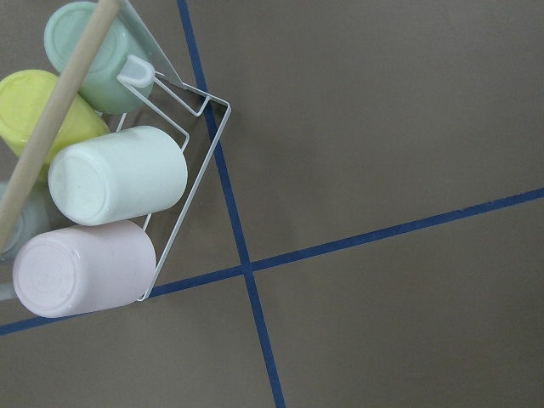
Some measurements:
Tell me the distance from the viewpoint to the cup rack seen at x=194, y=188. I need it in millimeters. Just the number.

420

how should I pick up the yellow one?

gently, without knocking its neighbours

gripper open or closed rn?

can't tell, no gripper fingers in view

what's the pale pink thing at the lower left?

It's a pale pink cup lying on its side.

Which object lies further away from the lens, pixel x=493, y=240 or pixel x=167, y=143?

pixel x=493, y=240

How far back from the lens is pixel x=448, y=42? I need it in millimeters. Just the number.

427

